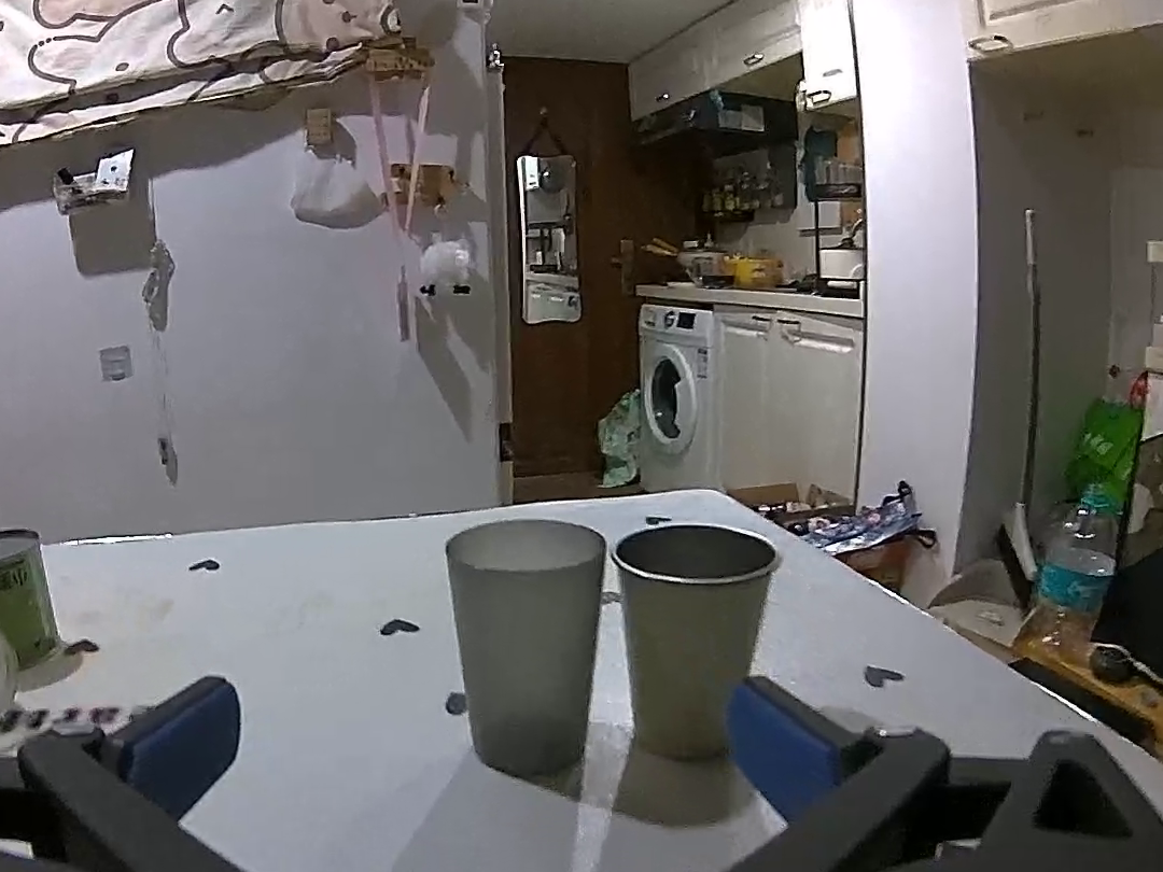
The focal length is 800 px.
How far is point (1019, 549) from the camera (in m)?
1.481
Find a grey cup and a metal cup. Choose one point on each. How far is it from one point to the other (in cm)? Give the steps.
Grey cup: pixel (526, 642), depth ≈ 35.2 cm
Metal cup: pixel (692, 640), depth ≈ 35.3 cm
Offset across the image ≈ 7.6 cm
Depth offset = 35.3 − 35.2 = 0.1 cm
Total distance = √(offset across the image² + depth offset²) = √(7.6² + 0.1²) = 7.6 cm
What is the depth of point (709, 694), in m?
0.363
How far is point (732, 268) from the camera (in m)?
2.824
